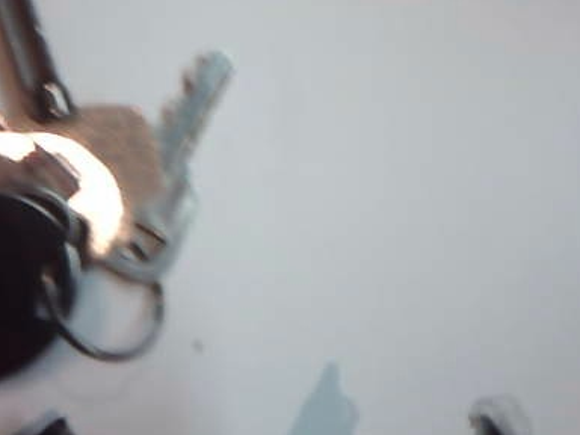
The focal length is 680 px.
The depth of the surface at (156, 271) is 0.128 metres.
Judging by eye, the surface at (269, 292) is 0.142 metres from the camera.
Along the camera's viewing axis, the surface at (496, 111) is 0.203 metres out.
The surface at (49, 85) is at a depth of 0.120 metres.
From the camera's viewpoint, the closer of the surface at (434, 53) and the surface at (62, 364) is the surface at (62, 364).
The range from the camera to the surface at (396, 260) is 0.165 metres.
